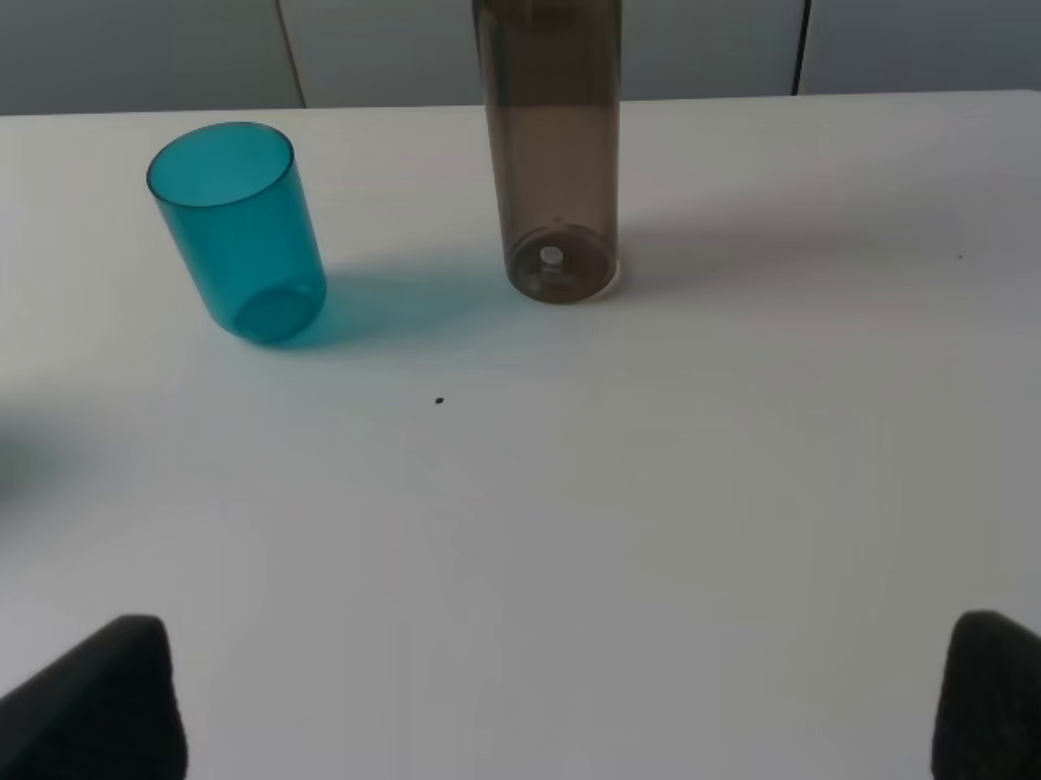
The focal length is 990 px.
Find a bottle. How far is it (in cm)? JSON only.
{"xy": [553, 145], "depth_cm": 46.1}
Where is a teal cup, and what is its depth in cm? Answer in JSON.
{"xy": [241, 231], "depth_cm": 46.4}
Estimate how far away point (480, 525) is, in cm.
43.8
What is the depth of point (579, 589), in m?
0.412
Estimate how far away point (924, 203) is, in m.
0.577
